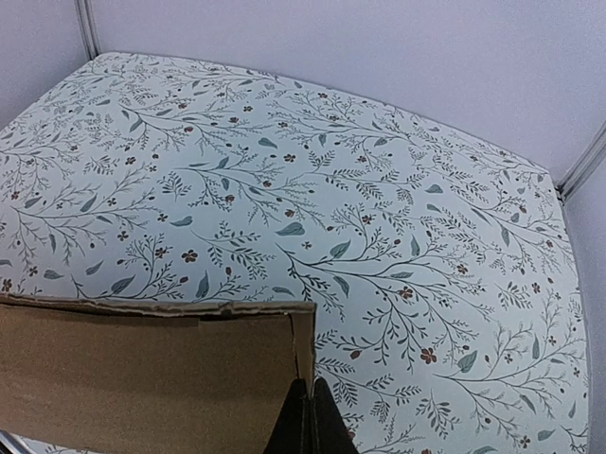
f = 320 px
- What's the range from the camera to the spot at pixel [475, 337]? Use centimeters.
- 31.6 centimeters, roughly.
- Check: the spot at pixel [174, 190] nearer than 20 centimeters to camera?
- no
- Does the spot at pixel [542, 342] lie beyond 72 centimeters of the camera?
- no
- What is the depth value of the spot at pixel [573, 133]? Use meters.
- Its depth is about 0.462 meters.
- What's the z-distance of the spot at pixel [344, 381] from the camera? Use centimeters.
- It's about 27.9 centimeters away.
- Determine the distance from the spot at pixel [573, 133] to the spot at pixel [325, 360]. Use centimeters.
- 61.8 centimeters or so.
